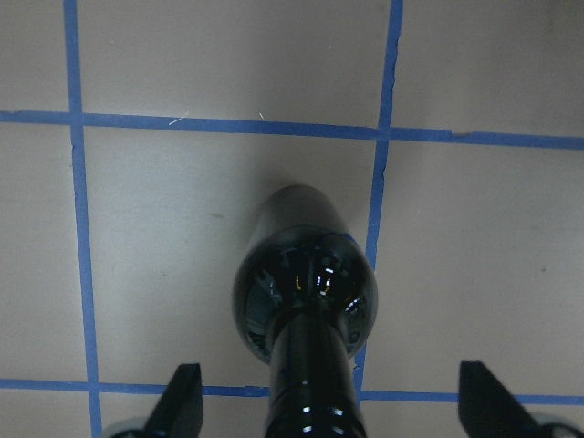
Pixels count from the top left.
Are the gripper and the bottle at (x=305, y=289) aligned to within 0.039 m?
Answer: yep
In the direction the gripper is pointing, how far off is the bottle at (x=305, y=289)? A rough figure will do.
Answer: about 0.02 m
